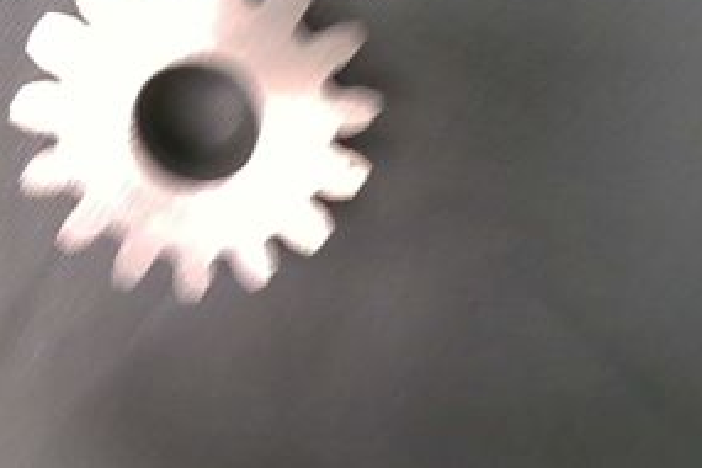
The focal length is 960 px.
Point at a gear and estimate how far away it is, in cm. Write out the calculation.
Position in the image: (213, 20)
Edge pixels: (44, 16), (321, 196)
Span in the image = √((321 − 44)² + (196 − 16)²) = 330 px
Actual span ≈ 3.8 cm
Depth = focal length × actual span / span in the image = 960 × 3.8 / 330 = 11.1 cm
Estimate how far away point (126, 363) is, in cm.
14.5
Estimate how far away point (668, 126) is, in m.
0.14
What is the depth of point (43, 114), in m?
0.11
